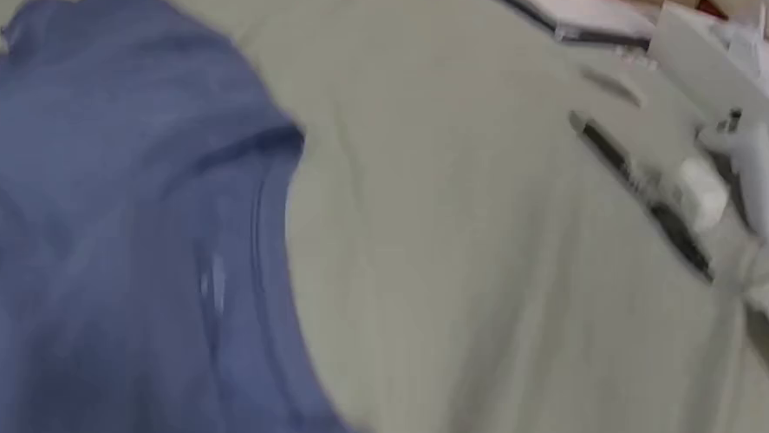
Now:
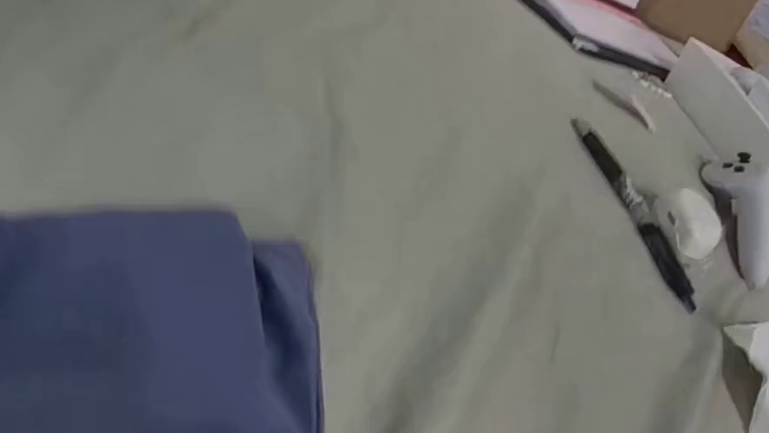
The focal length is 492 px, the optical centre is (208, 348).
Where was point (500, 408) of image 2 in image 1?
[549, 414]
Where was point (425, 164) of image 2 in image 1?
[442, 187]
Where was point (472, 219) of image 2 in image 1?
[495, 235]
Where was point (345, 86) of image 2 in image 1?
[352, 119]
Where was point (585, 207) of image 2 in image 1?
[597, 202]
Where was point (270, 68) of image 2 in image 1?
[278, 111]
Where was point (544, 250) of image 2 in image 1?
[566, 252]
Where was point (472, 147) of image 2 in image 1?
[482, 162]
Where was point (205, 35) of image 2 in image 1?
[209, 86]
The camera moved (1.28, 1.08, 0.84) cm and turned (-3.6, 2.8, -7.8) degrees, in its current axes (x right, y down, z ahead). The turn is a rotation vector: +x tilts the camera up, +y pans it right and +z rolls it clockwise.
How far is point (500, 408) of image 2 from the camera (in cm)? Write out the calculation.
In image 1: (549, 414)
Lens distortion: too large to triangulate
Depth ≈ 16.8 cm
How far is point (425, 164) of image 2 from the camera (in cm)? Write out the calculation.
In image 1: (442, 187)
Lens distortion: too large to triangulate
Depth ≈ 22.3 cm
